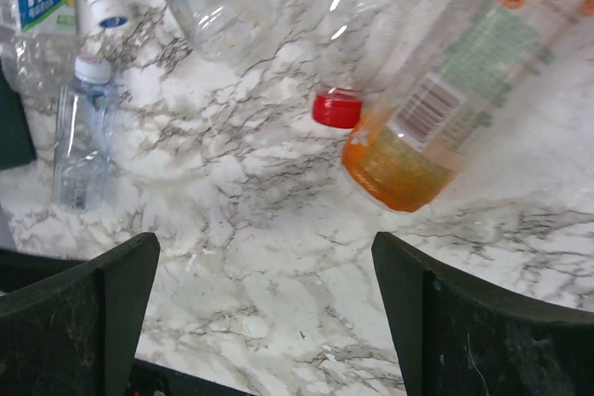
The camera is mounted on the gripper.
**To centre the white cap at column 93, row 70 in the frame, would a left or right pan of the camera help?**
left

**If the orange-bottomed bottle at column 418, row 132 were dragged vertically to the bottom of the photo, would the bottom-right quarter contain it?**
yes

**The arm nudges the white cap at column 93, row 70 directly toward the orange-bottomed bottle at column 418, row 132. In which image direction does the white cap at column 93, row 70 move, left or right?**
right

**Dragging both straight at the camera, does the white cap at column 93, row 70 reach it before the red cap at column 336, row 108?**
no

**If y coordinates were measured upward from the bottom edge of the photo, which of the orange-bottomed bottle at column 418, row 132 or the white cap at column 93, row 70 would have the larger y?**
the white cap

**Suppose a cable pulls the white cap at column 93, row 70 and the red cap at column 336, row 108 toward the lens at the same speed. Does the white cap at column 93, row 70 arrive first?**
no

